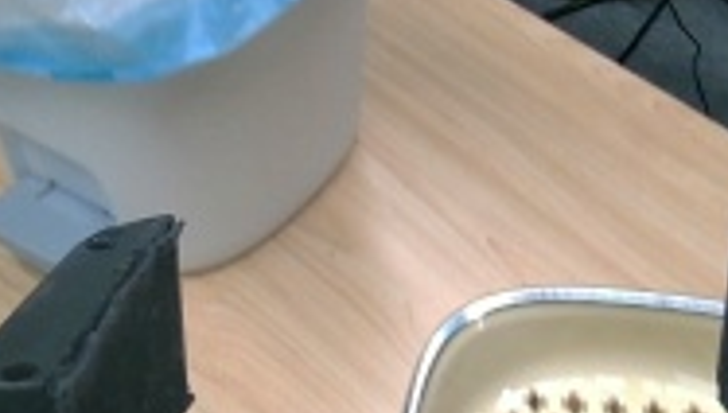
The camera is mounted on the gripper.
Prompt: Depth estimate for pixel (223,411), please.
[a] 0.215 meters
[b] 0.659 meters
[c] 0.376 meters
[d] 0.123 meters
Response: c

Prompt: What's the camera depth reading for pixel (1,87)?
[a] 0.216 meters
[b] 0.623 meters
[c] 0.367 meters
Response: c

Prompt: Please determine how far apart pixel (223,411) and pixel (1,87) are.
[a] 0.449 meters
[b] 0.277 meters
[c] 0.105 meters
[d] 0.170 meters
Response: d

Prompt: How far does pixel (714,266) lie from the point of view of this shot?
[a] 0.444 meters
[b] 0.749 meters
Response: a

Prompt: Which of pixel (469,138) and pixel (68,83) is the camera farther from?
[a] pixel (68,83)
[b] pixel (469,138)
Response: b

Prompt: Pixel (340,181) is how far from the camera?
[a] 0.844 meters
[b] 0.482 meters
Response: b

Prompt: What's the camera's distance to pixel (340,262)?
[a] 0.438 meters
[b] 0.259 meters
Response: a

Prompt: Give me the direct distance from pixel (714,266) to pixel (68,83).
[a] 0.189 meters
[b] 0.062 meters
[c] 0.331 meters
[d] 0.108 meters
Response: c

